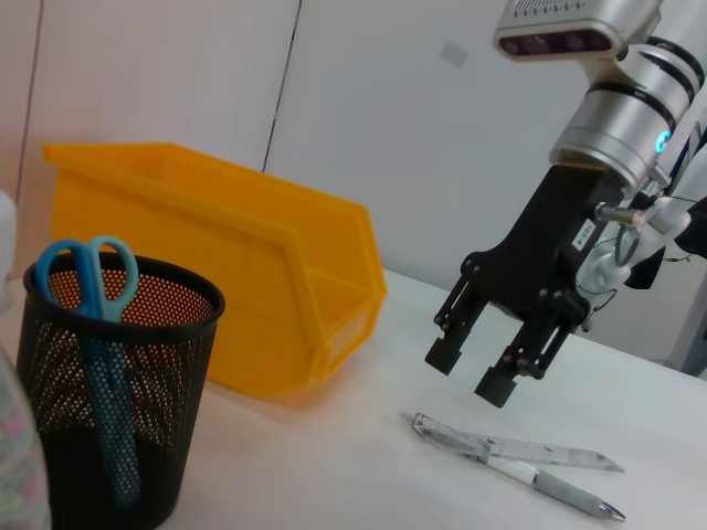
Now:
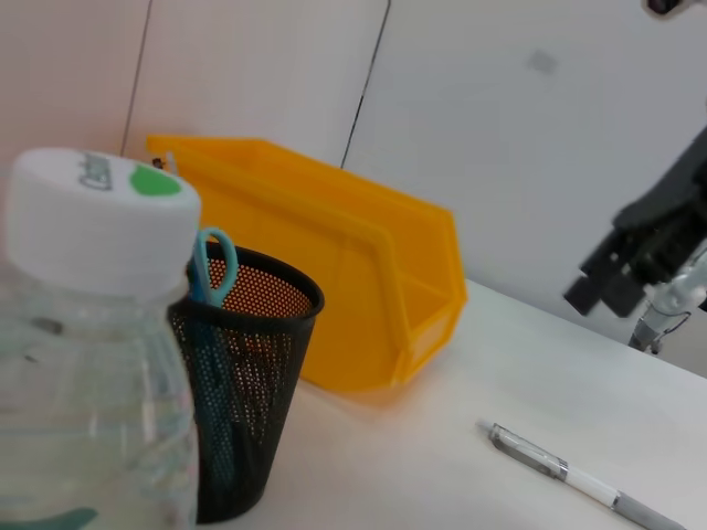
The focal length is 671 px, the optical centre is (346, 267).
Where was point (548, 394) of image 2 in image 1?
[471, 380]
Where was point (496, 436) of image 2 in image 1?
[419, 425]
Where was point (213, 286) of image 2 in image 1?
[112, 298]
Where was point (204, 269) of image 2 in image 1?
[98, 281]
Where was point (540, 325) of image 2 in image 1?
hidden
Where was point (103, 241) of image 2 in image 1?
out of view
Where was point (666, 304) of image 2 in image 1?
[594, 283]
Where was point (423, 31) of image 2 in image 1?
[334, 29]
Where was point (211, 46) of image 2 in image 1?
[110, 51]
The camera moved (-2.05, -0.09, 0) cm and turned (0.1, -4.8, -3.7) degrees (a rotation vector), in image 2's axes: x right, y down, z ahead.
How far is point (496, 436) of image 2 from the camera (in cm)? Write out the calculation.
Match in image 1: (419, 425)
Lens distortion: small
Corrected for the turn = (419, 425) rotated by (-0.1, 4.8, 3.7) degrees = (466, 434)
Disparity in x = 466 - 496 = -30 px
Pixels from centre = 466 - 346 = 120 px
Depth = (focal length · move right - pixels from centre · move ahead) / disparity = (671 · (-2.05) - 120 · 0) / (-30) = (-1375.55 - 0) / (-30) = -1375.55 / (-30) = 45.9 cm
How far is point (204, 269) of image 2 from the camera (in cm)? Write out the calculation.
Match in image 1: (98, 281)
Lens distortion: small
Corrected for the turn = (98, 281) rotated by (-0.1, 4.8, 3.7) degrees = (160, 268)
Disparity in x = 160 - 204 = -44 px
Pixels from centre = 160 - 346 = -186 px
Depth = (focal length · move right - pixels from centre · move ahead) / disparity = (671 · (-2.05) - (-186) · 0) / (-44) = (-1375.55 - 0) / (-44) = -1375.55 / (-44) = 31.3 cm
